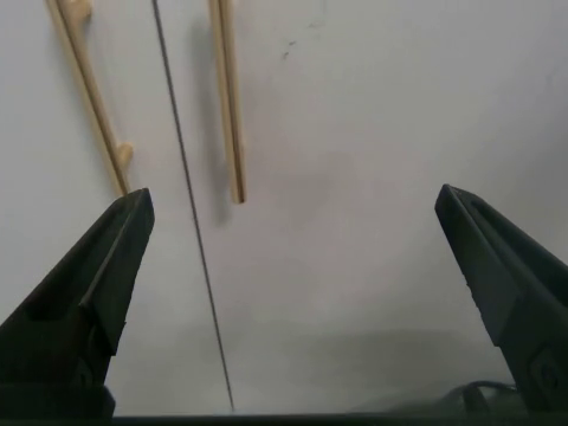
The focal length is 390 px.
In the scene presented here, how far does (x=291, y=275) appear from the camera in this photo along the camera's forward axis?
0.350 meters

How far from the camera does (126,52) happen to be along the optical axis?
8.13 inches

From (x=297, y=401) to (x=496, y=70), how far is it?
0.504m

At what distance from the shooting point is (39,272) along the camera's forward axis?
1.051ft

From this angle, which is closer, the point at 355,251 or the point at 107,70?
the point at 107,70

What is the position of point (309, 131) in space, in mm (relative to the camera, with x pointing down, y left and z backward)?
(-53, -17, -249)

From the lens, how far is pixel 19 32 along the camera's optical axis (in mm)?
193

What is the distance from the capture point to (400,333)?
17.28 inches

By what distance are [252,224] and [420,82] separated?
154mm

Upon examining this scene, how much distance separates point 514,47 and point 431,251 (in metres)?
0.175

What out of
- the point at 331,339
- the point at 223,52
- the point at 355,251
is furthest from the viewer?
the point at 331,339

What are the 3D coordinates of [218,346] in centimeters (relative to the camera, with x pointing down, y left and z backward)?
(15.1, 7.4, -43.0)

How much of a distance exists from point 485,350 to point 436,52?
0.413m

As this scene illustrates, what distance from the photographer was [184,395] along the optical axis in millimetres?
517

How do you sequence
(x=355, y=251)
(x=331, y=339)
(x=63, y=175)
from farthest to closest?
1. (x=331, y=339)
2. (x=355, y=251)
3. (x=63, y=175)

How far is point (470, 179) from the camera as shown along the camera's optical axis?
0.286m

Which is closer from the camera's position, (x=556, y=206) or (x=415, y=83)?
(x=415, y=83)

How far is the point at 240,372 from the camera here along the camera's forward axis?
1.578 ft

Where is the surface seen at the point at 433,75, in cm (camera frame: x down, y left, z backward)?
(-8.2, -8.9, -22.9)

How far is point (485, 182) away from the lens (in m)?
0.290

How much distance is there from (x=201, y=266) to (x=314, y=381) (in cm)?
28.1

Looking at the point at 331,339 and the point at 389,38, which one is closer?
the point at 389,38

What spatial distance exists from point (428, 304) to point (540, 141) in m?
0.199
